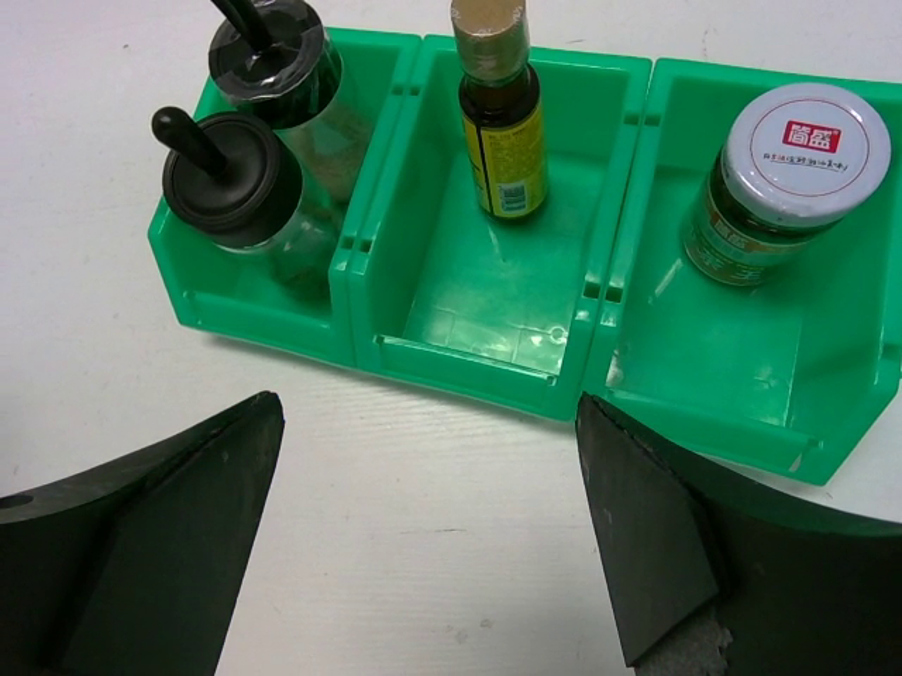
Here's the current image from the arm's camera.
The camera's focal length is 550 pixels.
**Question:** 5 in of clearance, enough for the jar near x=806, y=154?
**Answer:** Yes.

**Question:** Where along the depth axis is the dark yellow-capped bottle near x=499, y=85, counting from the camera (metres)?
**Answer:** Around 0.226 m.

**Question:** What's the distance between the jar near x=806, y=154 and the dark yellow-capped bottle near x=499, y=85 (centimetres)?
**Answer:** Around 12.9 cm.

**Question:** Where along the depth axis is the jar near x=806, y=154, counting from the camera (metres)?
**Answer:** Around 0.223 m.

